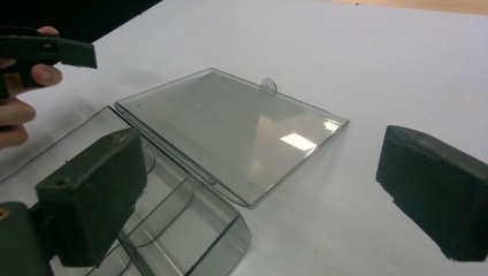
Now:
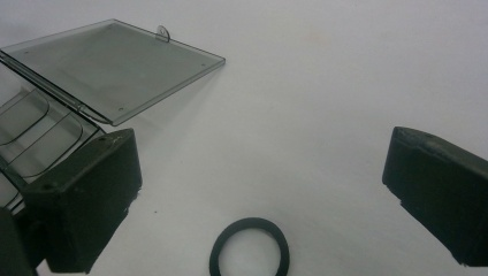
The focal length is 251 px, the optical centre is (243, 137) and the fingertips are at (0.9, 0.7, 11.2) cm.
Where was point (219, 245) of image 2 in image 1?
out of view
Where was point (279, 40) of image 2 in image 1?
[411, 100]
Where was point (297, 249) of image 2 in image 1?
out of view
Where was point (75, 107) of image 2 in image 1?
[204, 181]
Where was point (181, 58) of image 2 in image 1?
[294, 115]
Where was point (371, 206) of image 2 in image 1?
out of view
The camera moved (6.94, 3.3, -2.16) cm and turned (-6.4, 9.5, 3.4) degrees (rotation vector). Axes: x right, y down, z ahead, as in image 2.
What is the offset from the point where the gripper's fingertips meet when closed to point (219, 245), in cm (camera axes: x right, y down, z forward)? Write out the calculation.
In image 1: out of view, so can't triangulate
Estimated depth ≈ 15.1 cm
Right of the camera = (x - centre x) · depth / focal length = (219 - 243) · 15.1 / 251 = -1.4 cm
Down from the camera = (y - centre y) · depth / focal length = (245 - 137) · 15.1 / 251 = 6.5 cm
Offset = (right, down, depth) - fingertips = (-1.4, 6.5, 15.1) - (0.9, 0.7, 11.2) = (-2.3, 5.8, 3.9) cm
Would the fingertips close on that exact spot? no
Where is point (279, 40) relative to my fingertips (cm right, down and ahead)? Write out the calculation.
In image 1: (411, 100)
Lens distortion: small
Without the rotation = (411, 100) rotated by (6.4, -9.5, -3.4) degrees = (356, 67)
Disparity in x = 356 - 279 = 77 px
Pixels from centre = 356 - 243 = 113 px
Depth = (focal length · move right - pixels from centre · move ahead) / disparity = (251 · 6.94 - 113 · (-2.16)) / 77 = (1741.94 - (-244.08)) / 77 = 1986.02 / 77 = 25.8 cm
Right of the camera = (x - centre x) · depth / focal length = (279 - 243) · 25.8 / 251 = 3.7 cm
Down from the camera = (y - centre y) · depth / focal length = (40 - 137) · 25.8 / 251 = -10.0 cm
Offset = (right, down, depth) - fingertips = (3.7, -10.0, 25.8) - (0.9, 0.7, 11.2) = (2.8, -10.7, 14.6) cm
Would the fingertips close on that exact spot? no
